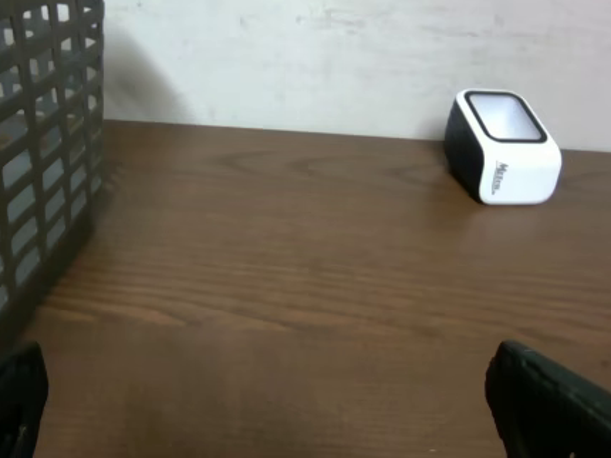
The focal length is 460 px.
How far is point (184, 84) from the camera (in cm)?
58.3
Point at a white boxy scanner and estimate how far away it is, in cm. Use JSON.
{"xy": [505, 160], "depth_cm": 45.7}
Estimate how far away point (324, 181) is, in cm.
50.6
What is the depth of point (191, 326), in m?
0.318
